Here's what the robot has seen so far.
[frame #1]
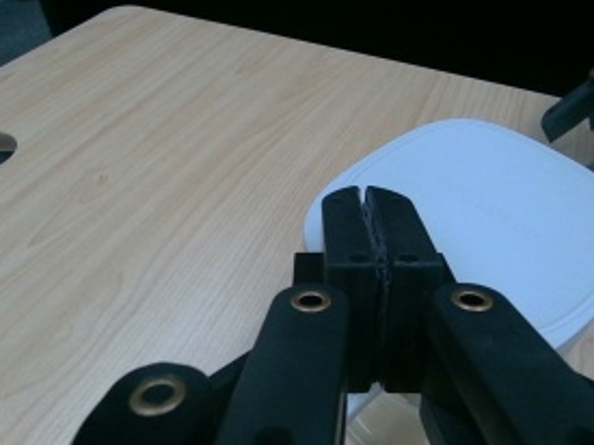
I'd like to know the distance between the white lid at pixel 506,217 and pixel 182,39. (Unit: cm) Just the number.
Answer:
41
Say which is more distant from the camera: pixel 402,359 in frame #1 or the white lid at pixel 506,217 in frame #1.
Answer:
white lid at pixel 506,217 in frame #1
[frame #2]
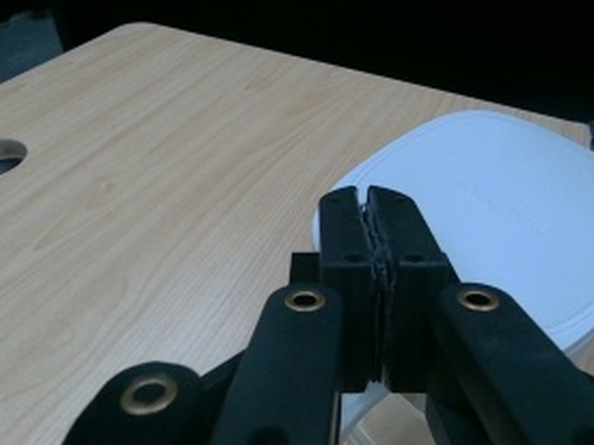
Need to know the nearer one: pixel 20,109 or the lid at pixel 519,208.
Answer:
lid at pixel 519,208
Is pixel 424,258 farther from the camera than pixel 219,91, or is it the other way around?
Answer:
pixel 219,91
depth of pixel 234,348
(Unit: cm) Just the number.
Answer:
23
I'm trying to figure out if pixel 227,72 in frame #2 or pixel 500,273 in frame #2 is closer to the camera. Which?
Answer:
pixel 500,273 in frame #2
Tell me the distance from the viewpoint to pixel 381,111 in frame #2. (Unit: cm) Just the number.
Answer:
39
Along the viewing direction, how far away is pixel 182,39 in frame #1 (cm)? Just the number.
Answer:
46
